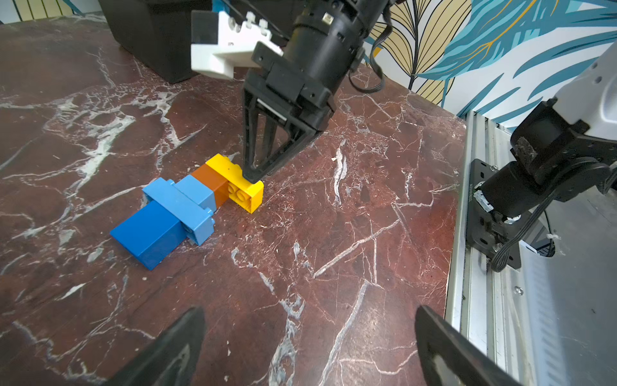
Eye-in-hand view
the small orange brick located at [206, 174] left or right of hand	left
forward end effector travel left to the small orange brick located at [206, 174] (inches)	6
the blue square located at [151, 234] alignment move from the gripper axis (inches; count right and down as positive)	(-5, 1)
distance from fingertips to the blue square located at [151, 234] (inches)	6
